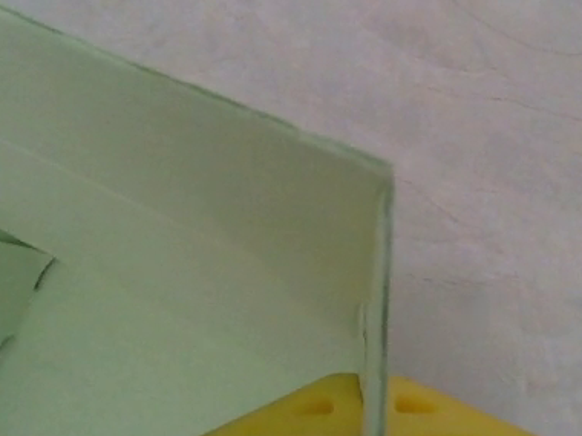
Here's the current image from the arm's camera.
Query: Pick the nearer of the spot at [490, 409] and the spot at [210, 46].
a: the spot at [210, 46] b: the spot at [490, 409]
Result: b: the spot at [490, 409]
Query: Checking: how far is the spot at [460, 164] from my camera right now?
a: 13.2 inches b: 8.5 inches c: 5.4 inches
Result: b: 8.5 inches
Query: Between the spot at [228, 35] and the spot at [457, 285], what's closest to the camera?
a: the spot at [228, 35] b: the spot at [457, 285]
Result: b: the spot at [457, 285]
